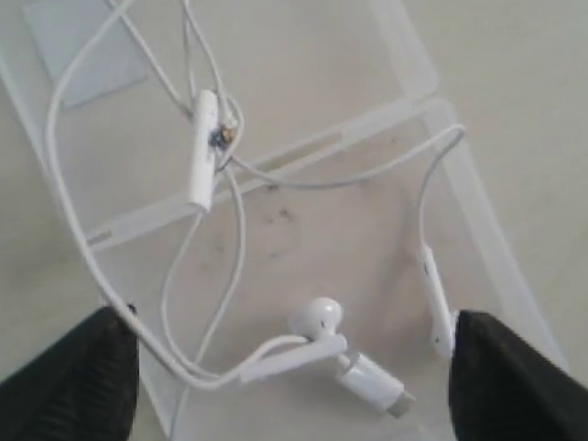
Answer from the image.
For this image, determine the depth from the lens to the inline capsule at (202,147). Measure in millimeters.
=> 155mm or so.
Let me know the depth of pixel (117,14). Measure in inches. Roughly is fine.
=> Somewhere near 7in.
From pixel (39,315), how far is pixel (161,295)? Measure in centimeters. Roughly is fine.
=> Estimated: 3cm.
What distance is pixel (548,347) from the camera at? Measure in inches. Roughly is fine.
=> I'd say 8in.
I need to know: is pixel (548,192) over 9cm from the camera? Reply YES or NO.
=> YES.
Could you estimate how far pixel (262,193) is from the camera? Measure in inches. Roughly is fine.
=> Roughly 7in.
